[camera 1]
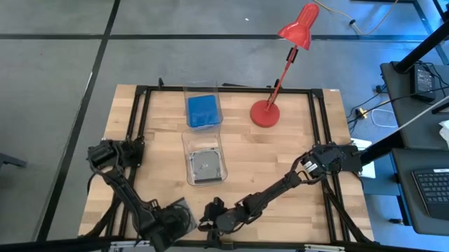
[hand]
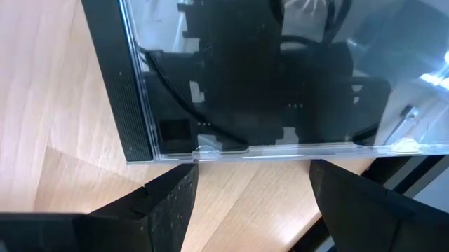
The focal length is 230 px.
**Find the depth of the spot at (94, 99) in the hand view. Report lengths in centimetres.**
9.1 cm

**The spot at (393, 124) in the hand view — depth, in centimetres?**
9.6 cm

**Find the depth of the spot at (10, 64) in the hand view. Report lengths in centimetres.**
8.5 cm

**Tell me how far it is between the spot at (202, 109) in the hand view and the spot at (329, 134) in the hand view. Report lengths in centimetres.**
5.5 cm

